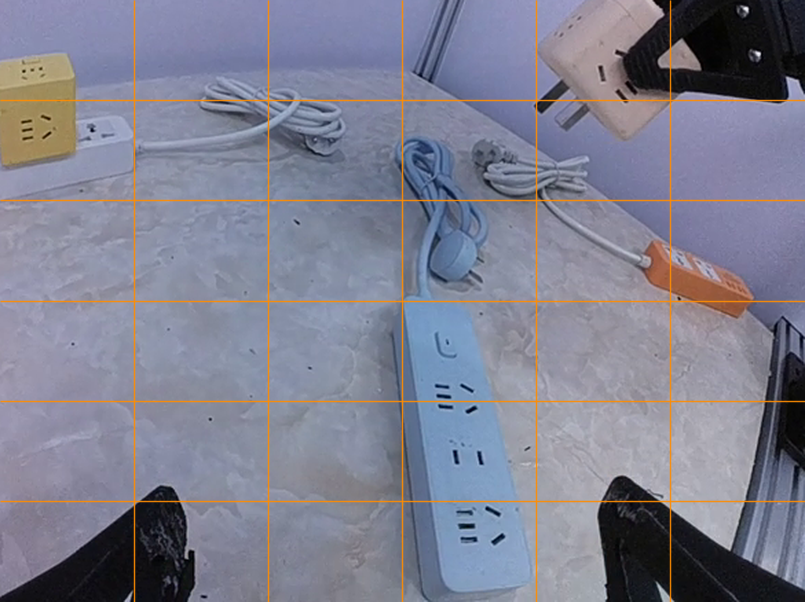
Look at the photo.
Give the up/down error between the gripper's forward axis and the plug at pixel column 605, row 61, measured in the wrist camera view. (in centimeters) up: 9.0
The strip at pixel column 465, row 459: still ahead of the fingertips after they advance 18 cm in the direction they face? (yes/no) No
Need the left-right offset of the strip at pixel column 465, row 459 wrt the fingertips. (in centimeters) right: 3.6
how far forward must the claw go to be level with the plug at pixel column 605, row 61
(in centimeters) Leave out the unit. 14.6
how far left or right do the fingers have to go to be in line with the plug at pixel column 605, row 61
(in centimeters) right: 9.6
